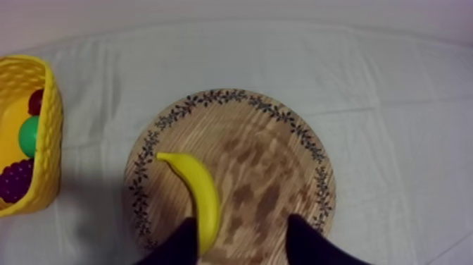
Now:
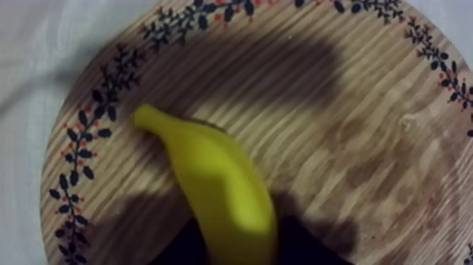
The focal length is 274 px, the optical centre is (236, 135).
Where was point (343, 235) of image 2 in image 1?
[243, 181]
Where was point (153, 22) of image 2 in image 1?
[159, 121]
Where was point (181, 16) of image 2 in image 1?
[168, 118]
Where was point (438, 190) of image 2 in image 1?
[283, 157]
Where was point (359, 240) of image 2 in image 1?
[251, 183]
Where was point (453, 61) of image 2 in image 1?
[275, 105]
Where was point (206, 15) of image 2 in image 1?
[176, 116]
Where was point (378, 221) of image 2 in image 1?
[257, 173]
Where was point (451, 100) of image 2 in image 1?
[277, 121]
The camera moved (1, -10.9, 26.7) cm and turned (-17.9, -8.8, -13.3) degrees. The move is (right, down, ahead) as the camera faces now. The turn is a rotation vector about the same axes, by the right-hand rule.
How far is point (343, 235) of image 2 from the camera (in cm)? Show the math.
Same point in image 1: (243, 181)
Lens distortion: too large to triangulate
Depth: about 14.5 cm
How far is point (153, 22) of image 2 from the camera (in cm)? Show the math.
Same point in image 1: (159, 121)
Lens distortion: too large to triangulate
Depth: about 13.8 cm
